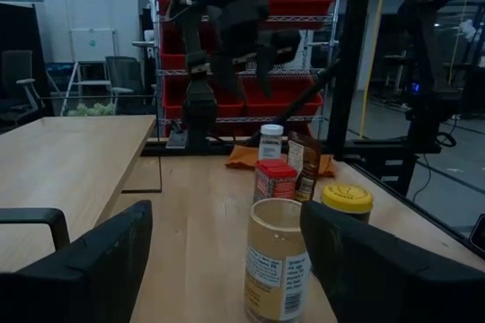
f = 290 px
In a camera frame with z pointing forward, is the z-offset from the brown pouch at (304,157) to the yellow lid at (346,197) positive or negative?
negative
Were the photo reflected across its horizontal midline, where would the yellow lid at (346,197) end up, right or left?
right
